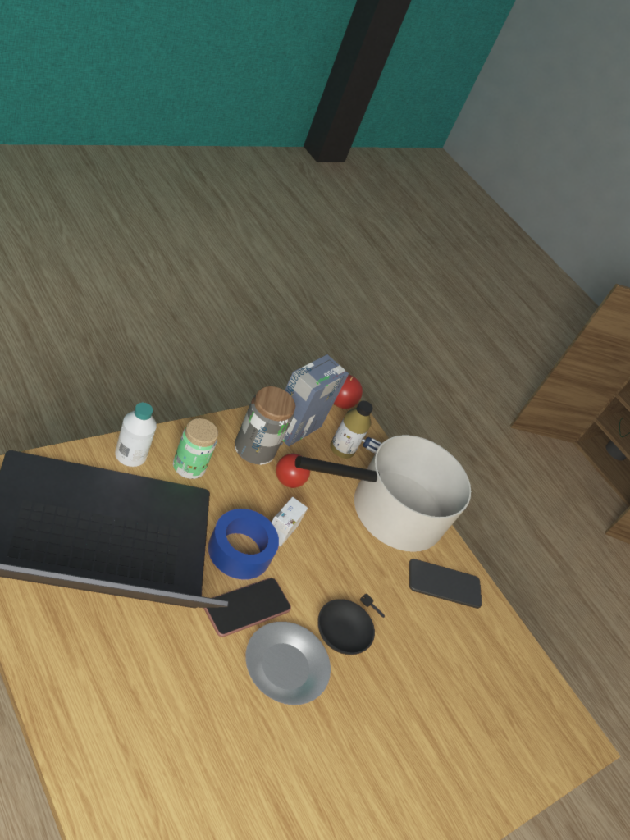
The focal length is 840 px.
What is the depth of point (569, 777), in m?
1.392
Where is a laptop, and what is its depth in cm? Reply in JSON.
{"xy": [102, 531], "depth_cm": 139.0}
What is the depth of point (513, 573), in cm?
273.9
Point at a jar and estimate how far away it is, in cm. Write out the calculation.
Position in the image: (195, 448)
Edges: (185, 477), (206, 420)
Span in the image = √((206 - 185)² + (477 - 420)²) = 61 px
Actual span ≈ 11.6 cm
Distance from the camera = focal length · actual span / span in the image = 840 · 11.6 / 61 = 159.7 cm
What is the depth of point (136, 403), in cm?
268.0
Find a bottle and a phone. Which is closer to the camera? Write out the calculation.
Bottle: at (352, 431), depth ≈ 166.1 cm
Phone: at (248, 607), depth ≈ 139.2 cm
Comparison: 139.2 < 166.1
Closer to the camera: phone
